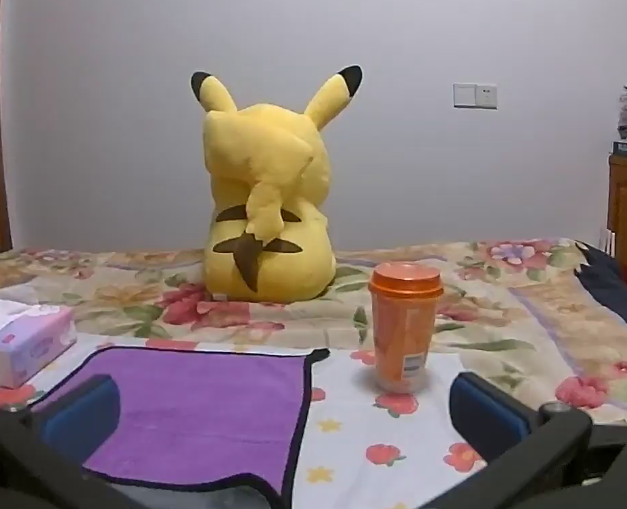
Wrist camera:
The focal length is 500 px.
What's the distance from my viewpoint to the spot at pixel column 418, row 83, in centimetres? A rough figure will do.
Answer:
175cm
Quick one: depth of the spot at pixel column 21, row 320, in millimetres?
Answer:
567mm
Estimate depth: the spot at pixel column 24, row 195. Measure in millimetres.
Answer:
1937mm
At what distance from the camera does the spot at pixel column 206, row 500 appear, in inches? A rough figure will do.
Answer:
13in
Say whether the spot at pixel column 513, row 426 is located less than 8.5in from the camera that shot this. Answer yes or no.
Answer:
yes
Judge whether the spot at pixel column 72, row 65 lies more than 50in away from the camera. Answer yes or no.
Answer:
yes
